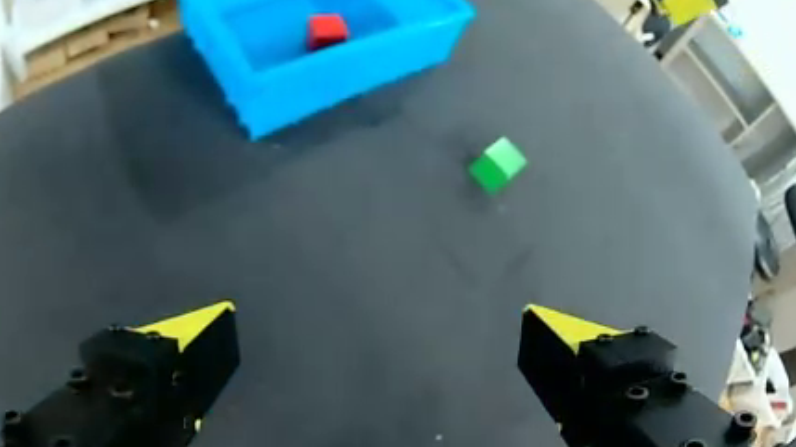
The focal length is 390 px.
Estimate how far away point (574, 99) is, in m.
0.438
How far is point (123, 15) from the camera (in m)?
1.154
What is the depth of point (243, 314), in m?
0.218
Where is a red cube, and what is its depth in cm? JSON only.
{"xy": [327, 28], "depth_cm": 32.5}
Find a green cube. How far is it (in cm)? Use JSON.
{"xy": [500, 162], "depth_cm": 30.2}
